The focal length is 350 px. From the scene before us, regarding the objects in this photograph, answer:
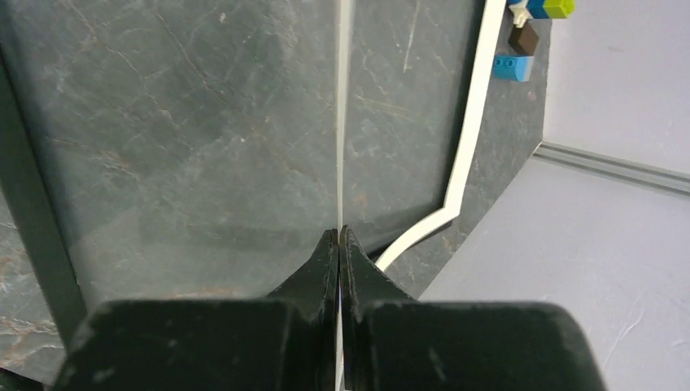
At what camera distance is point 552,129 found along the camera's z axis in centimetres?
68.1

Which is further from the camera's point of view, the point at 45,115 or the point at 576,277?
the point at 576,277

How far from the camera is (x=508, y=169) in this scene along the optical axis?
614 mm

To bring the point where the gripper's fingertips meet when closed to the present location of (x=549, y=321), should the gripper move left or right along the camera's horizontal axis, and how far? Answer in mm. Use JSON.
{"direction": "right", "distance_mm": 21}

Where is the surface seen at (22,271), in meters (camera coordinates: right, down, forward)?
(-0.177, 0.041, 0.192)

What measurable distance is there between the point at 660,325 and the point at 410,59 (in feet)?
1.583

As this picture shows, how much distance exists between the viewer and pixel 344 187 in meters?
0.345

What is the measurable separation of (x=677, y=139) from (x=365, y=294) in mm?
708

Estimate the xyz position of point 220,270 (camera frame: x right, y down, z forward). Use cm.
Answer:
(-9.8, 5.9, 28.0)

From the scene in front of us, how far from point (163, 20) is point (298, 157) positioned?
13.4cm

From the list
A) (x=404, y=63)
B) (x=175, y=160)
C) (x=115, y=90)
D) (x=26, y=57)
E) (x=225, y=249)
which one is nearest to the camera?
(x=26, y=57)

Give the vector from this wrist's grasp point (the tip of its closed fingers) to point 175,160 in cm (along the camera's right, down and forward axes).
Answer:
(-10.7, -4.0, 7.7)

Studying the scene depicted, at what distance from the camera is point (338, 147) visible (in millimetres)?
316

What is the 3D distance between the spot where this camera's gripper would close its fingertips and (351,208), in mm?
214

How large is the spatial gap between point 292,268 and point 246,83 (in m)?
0.174

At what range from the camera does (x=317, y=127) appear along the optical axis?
0.973ft

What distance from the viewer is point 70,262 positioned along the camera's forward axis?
20.3 centimetres

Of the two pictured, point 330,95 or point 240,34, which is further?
point 330,95

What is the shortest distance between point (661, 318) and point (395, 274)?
0.362 m

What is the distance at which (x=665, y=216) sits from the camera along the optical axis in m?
0.558

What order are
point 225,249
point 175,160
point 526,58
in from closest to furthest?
1. point 175,160
2. point 225,249
3. point 526,58

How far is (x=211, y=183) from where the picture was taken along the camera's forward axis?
9.82 inches

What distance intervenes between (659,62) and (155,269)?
0.681 metres

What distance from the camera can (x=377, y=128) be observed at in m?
0.348

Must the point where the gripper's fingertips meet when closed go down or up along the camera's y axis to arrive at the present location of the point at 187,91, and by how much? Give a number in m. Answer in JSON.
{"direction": "up", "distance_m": 0.082}

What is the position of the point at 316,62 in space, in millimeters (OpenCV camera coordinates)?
(-21, -105, 273)
